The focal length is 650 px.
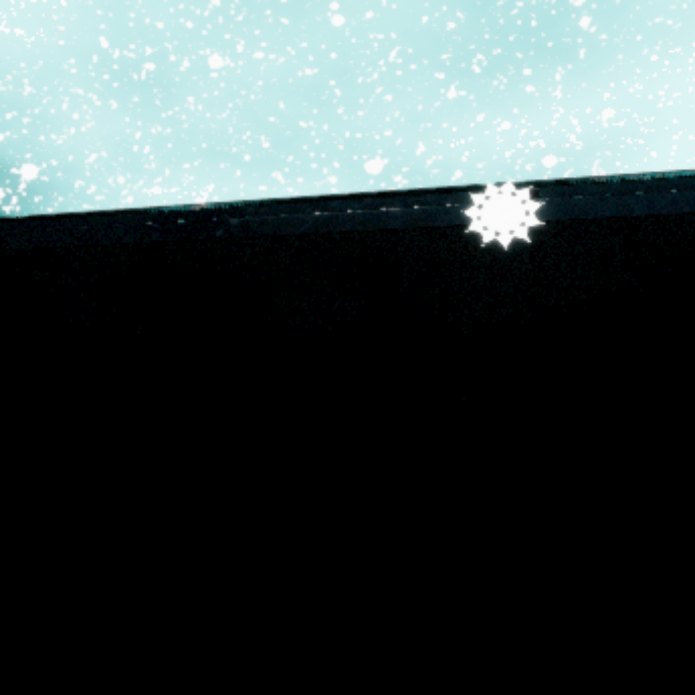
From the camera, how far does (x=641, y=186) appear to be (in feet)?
11.3

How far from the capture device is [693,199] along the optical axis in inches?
132

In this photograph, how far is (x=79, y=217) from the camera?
3754 mm

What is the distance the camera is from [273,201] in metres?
3.59

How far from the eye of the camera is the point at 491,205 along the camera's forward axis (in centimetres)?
147

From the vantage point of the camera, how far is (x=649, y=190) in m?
3.43
